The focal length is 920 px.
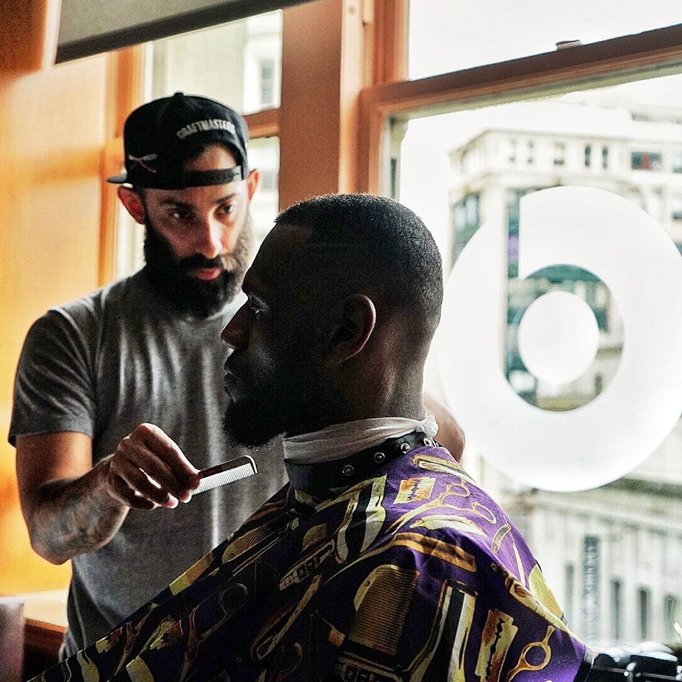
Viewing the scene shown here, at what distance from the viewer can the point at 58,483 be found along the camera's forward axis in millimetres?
1814

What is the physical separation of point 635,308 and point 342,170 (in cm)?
85

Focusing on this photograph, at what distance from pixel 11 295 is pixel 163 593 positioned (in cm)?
201

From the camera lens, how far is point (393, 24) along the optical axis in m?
2.39

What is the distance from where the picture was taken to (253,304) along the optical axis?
1276mm

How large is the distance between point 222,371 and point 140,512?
0.34 meters

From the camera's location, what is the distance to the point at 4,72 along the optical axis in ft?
9.96

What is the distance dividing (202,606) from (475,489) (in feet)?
1.25

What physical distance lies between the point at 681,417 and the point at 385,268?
85 cm

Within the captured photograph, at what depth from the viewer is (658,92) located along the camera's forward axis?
74.5 inches

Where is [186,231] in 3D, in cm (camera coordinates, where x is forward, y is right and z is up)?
(198, -33, 24)

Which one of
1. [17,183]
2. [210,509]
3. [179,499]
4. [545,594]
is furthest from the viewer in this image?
[17,183]

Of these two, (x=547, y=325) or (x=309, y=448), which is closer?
(x=309, y=448)

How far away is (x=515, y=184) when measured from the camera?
2053 mm

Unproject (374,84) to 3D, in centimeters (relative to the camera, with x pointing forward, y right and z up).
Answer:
(237, 9, 66)

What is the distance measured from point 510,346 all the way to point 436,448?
81 cm

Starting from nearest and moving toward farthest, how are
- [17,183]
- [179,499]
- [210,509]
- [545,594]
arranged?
1. [545,594]
2. [179,499]
3. [210,509]
4. [17,183]

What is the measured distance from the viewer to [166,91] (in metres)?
3.19

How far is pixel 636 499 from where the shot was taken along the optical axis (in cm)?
188

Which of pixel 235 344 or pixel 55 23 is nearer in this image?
pixel 235 344

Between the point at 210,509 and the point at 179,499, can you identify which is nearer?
the point at 179,499

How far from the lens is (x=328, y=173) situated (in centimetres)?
234

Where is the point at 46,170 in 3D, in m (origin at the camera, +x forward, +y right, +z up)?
(3.12, -0.99, 0.57)
